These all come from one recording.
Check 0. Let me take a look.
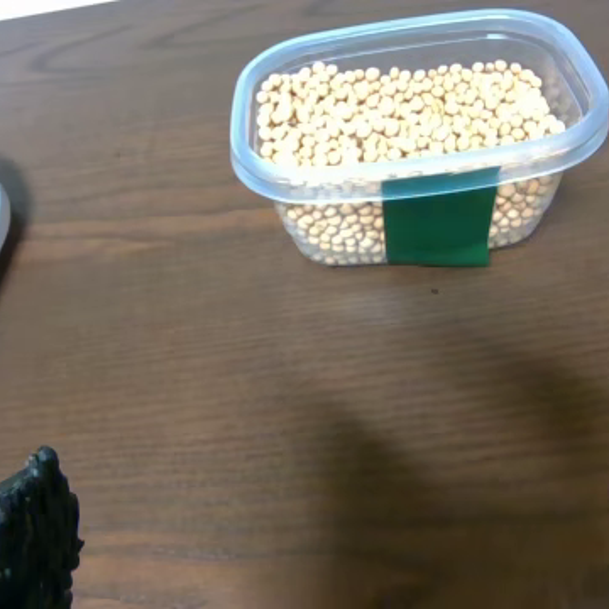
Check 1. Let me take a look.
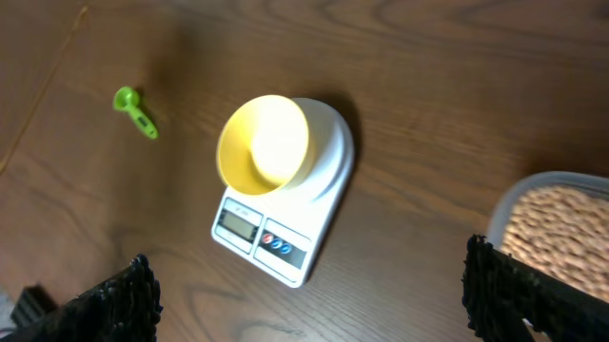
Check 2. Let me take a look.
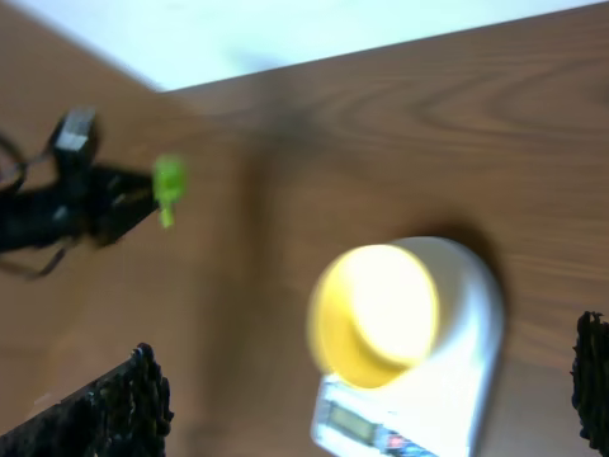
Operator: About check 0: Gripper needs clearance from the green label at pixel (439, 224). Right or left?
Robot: left
